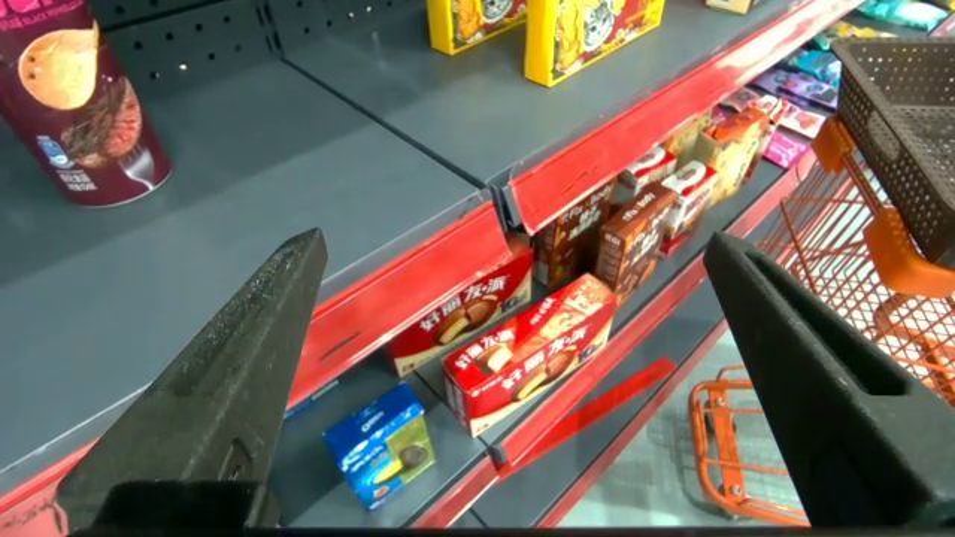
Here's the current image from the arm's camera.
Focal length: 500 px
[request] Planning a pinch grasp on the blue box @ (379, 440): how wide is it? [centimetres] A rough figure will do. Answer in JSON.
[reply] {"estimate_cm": 9}
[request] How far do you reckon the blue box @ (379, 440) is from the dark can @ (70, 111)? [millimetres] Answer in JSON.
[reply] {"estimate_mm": 355}
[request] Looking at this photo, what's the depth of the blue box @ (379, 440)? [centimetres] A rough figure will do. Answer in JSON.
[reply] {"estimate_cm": 48}
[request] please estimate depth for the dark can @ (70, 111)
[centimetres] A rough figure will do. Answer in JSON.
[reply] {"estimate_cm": 26}
